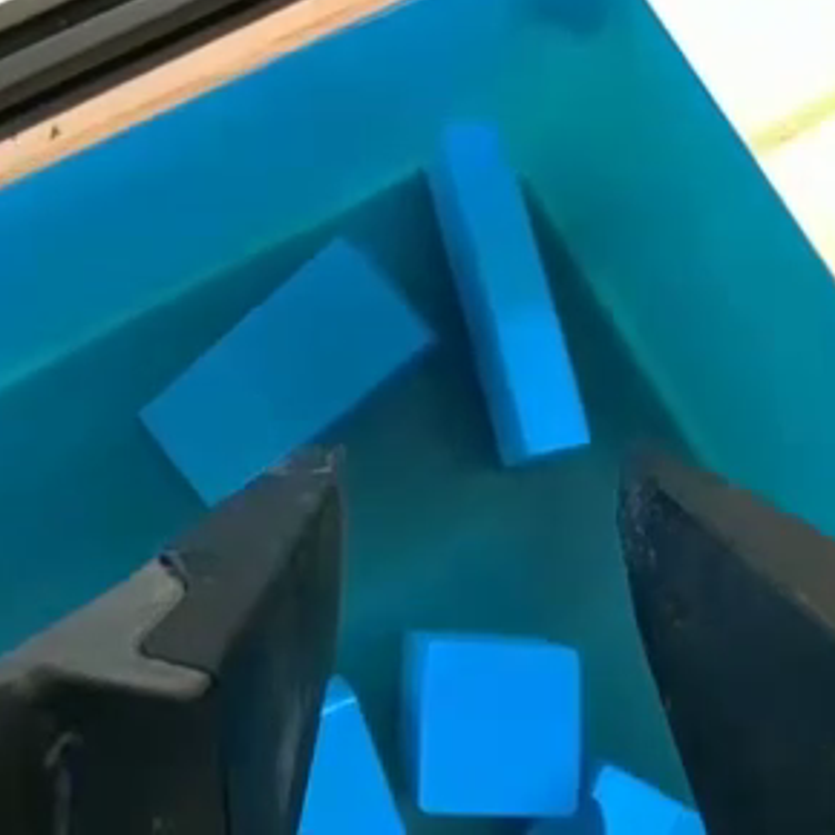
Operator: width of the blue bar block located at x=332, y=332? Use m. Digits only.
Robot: 0.030
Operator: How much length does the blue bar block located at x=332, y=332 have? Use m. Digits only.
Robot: 0.061
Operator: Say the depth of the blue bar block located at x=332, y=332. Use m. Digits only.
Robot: 0.201
